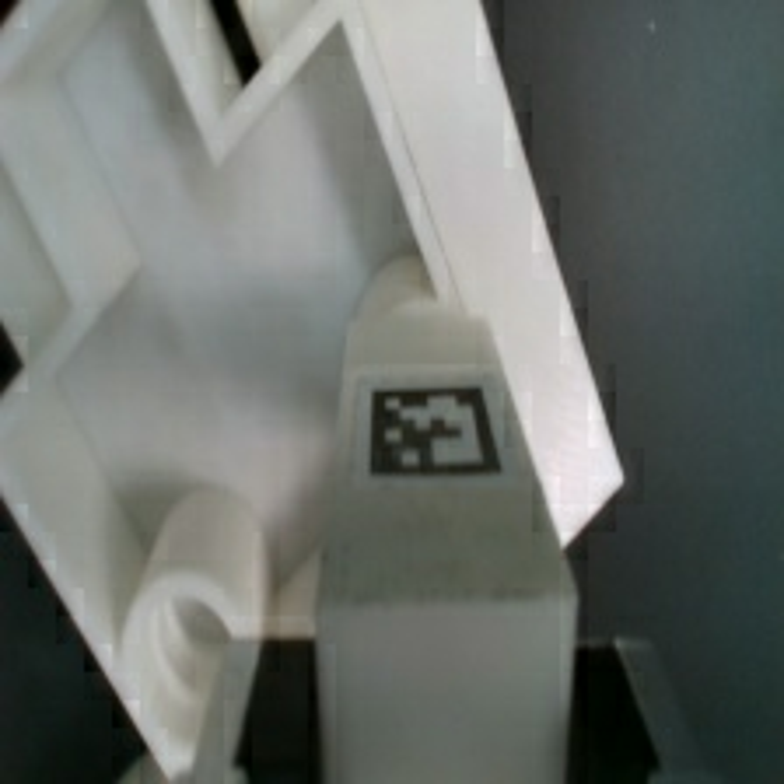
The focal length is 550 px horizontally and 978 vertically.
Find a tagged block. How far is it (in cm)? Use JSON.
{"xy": [439, 526], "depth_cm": 7.4}
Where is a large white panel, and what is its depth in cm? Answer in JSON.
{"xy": [316, 211], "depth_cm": 14.6}
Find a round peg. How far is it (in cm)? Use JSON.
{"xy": [194, 624], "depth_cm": 16.3}
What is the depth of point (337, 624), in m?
0.066
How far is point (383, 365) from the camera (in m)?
0.101
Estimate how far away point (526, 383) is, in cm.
12.8
